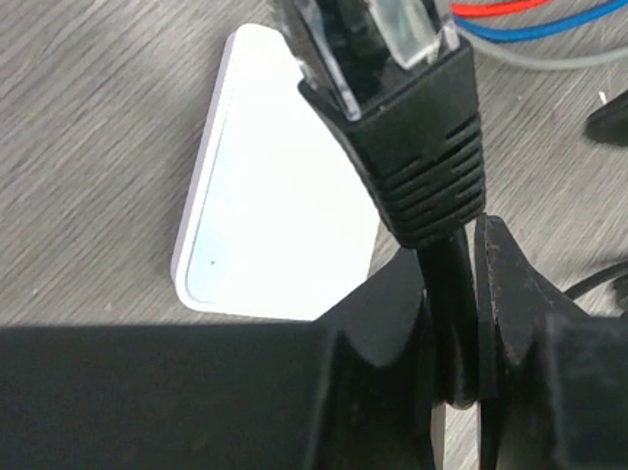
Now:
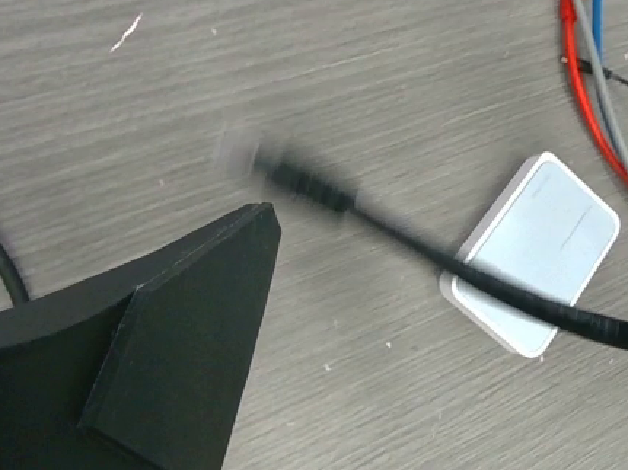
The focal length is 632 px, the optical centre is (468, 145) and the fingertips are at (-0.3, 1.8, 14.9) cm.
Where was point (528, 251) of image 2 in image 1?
[278, 190]
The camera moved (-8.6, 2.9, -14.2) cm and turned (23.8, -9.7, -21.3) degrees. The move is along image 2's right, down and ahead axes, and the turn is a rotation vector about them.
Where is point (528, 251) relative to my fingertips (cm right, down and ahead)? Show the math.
Match in image 1: (278, 190)
Lens distortion: small
Corrected for the turn = (278, 190) rotated by (-23.8, 9.7, 21.3) degrees = (322, 404)
Disparity in x = 322 - 528 = -206 px
Pixels from centre = 322 - 468 = -146 px
Depth = (focal length · move right - pixels from centre · move ahead) / disparity = (632 · (-8.6) - (-146) · (-14.2)) / (-206) = (-5435.2 - 2073.2) / (-206) = -7508.4 / (-206) = 36.4 cm
Right of the camera = (x - centre x) · depth / focal length = (528 - 468) · 36.4 / 632 = 3.5 cm
Down from the camera = (y - centre y) · depth / focal length = (251 - 145) · 36.4 / 632 = 6.1 cm
From the fingertips = (right, down, depth) - fingertips = (3.5, 6.1, 36.4) - (-0.3, 1.8, 14.9) = (3.8, 4.3, 21.5) cm
Would the fingertips close on that exact spot? no
